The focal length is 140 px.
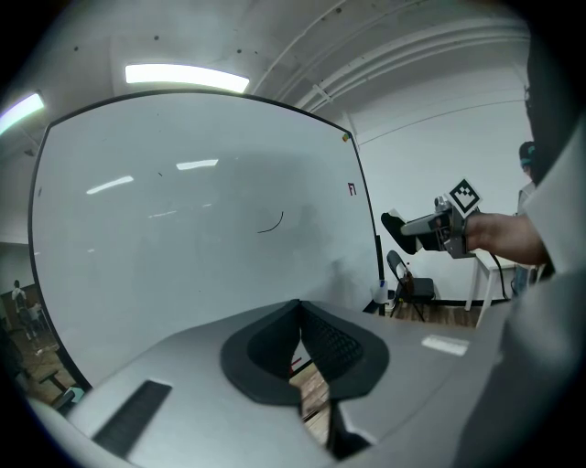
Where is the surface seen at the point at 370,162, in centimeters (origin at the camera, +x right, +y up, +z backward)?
(96.6, 90.2, -153.3)

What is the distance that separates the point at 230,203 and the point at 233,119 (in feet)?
0.805

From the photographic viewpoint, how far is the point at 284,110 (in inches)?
15.61

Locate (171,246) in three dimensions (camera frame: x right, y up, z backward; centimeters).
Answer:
(-24.0, -2.7, -21.7)

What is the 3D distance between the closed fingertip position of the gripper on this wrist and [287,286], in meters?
0.267

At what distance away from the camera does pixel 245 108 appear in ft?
1.040

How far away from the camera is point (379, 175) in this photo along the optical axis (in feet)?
4.892

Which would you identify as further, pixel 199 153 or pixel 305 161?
pixel 305 161

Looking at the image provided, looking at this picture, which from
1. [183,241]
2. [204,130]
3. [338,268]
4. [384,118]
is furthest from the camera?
[384,118]

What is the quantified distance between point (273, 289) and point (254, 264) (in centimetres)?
8.3

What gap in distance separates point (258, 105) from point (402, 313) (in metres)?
2.214

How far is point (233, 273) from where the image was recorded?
0.931 feet

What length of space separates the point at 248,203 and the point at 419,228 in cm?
38.2

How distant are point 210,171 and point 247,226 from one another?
0.153m

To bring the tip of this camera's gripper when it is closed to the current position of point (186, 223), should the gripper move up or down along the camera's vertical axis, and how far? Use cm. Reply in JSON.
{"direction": "up", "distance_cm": 7.2}

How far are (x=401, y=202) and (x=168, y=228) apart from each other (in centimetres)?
191.7

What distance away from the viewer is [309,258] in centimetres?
40.7

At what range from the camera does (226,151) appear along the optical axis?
289mm

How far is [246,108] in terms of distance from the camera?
319mm

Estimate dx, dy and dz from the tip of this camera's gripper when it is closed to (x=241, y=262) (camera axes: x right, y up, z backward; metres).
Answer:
(-0.128, -0.015, -0.186)

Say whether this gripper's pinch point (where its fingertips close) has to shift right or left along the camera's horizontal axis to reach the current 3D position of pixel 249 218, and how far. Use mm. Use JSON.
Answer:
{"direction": "left", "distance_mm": 114}

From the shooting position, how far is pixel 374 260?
2.146ft

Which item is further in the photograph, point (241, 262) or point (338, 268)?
point (338, 268)

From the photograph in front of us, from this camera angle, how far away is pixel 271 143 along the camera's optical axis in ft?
1.187

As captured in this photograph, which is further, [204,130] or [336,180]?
[336,180]

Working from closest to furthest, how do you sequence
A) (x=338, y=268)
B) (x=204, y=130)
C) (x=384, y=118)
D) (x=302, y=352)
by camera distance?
(x=204, y=130)
(x=302, y=352)
(x=338, y=268)
(x=384, y=118)

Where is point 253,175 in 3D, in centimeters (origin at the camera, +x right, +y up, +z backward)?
(-10.4, 14.3, -32.6)
